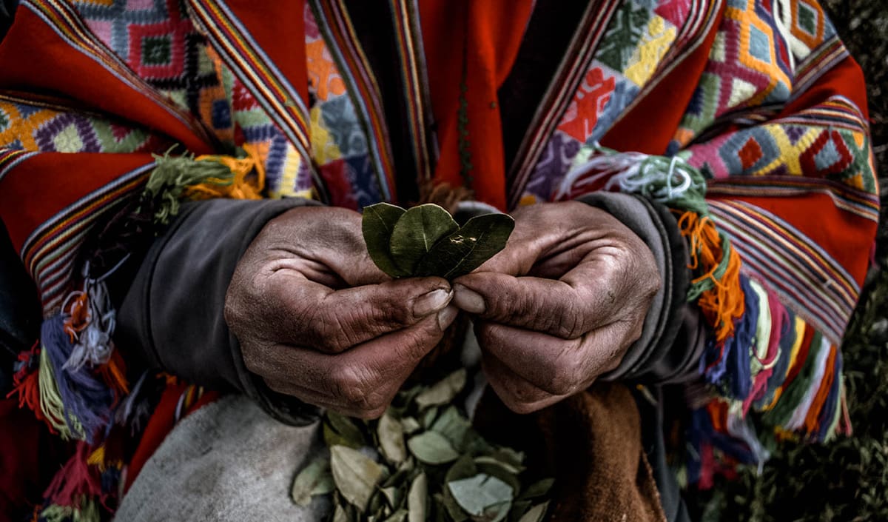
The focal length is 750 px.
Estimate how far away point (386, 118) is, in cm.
46.3
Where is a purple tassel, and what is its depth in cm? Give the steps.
Position in the image: (76, 385)
Edges: (47, 319), (98, 433)
Span in pixels = sqrt((98 - 47)^2 + (433 - 319)^2) = 125 px
Physical span: about 6.5 cm
Distance = focal length * physical span / span in pixels = 750 * 6.5 / 125 = 39.0 cm
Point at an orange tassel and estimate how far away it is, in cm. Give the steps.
Position in the image: (707, 264)
Edges: (694, 212), (732, 334)
Span in pixels = sqrt((732 - 694)^2 + (334 - 212)^2) = 128 px
Physical span: about 6.5 cm
Distance = focal length * physical span / span in pixels = 750 * 6.5 / 128 = 38.1 cm
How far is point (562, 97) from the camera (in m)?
0.44
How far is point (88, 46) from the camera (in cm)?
39.6
